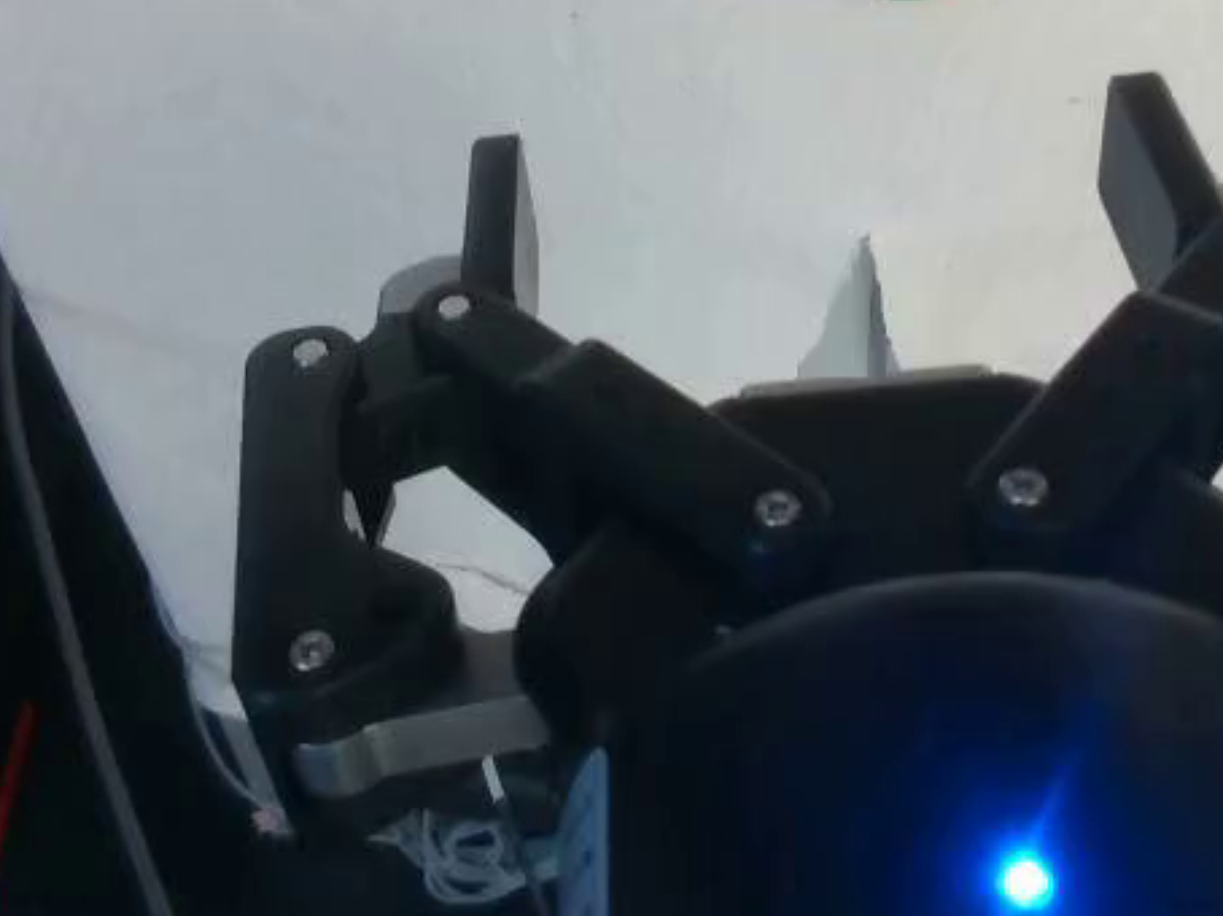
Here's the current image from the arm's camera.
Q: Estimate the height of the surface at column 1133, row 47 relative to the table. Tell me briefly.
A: Relative to the table, the height of the surface at column 1133, row 47 is 0.0 inches.
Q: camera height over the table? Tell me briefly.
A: The lens's height over the table is 20.5 inches.
